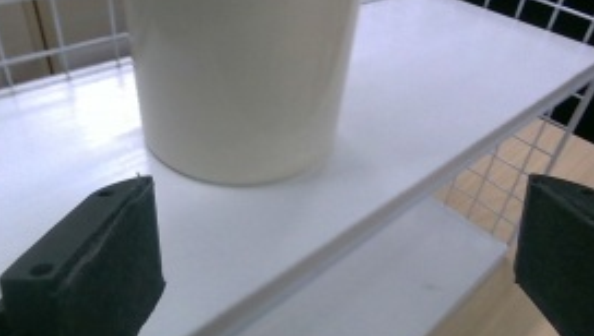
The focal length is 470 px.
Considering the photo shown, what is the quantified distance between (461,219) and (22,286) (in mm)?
437

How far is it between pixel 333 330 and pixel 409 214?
153mm

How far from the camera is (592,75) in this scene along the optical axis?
0.321 meters

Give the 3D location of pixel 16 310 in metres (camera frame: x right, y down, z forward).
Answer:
(-0.037, 0.019, 0.062)

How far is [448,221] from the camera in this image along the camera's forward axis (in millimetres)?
446

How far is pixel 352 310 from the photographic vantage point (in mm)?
357

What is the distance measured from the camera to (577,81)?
0.306m

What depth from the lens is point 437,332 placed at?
370 mm

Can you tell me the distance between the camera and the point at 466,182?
21.48 inches

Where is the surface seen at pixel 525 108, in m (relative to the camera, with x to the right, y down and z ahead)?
(0.126, -0.033, 0.261)

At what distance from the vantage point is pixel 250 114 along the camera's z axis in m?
0.174

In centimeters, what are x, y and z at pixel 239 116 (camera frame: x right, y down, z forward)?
(-2.1, -1.9, 17.4)

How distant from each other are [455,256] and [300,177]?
26.4 centimetres

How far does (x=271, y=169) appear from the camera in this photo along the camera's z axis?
7.51 inches

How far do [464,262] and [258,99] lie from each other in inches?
11.95

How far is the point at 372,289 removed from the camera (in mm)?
375

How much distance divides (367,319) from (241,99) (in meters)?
0.239
